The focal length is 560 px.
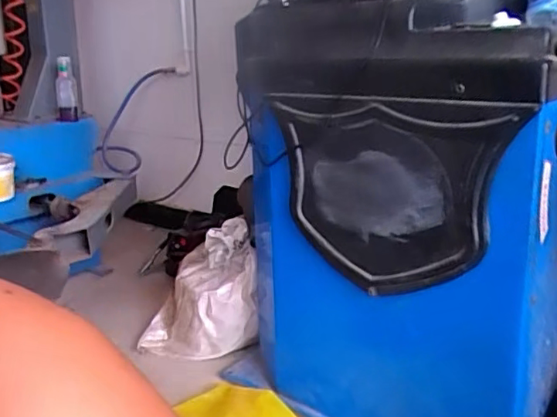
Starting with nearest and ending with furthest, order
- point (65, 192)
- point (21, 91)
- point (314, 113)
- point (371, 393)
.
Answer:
point (314, 113) < point (371, 393) < point (65, 192) < point (21, 91)

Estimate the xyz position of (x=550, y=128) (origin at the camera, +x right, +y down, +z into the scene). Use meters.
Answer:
(0.387, -0.115, 0.815)

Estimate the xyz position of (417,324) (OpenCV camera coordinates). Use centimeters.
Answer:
(23.0, 19.2, 95.3)

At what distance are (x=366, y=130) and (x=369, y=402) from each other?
1.737ft

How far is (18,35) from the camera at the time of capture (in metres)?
1.830

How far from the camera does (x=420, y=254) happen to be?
90.4 centimetres

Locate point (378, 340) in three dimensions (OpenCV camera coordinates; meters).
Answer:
(0.181, 0.239, 1.035)

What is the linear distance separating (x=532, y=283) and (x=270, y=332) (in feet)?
2.195

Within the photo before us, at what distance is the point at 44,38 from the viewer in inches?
66.88

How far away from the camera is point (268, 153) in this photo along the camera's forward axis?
3.608ft

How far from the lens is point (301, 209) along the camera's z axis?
102.4 centimetres

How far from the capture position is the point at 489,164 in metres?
0.805

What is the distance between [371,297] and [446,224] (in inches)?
8.10

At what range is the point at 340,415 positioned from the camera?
3.686ft

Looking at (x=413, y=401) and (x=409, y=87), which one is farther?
(x=413, y=401)

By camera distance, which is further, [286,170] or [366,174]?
[286,170]

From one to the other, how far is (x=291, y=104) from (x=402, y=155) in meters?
0.231

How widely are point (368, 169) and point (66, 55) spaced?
1.182 m

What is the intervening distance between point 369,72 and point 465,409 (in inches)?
22.45

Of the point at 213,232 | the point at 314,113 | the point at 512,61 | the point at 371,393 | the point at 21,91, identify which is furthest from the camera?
the point at 21,91

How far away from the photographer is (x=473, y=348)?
914 mm

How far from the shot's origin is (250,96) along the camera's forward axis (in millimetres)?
1064

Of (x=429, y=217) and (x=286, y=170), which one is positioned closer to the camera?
(x=429, y=217)
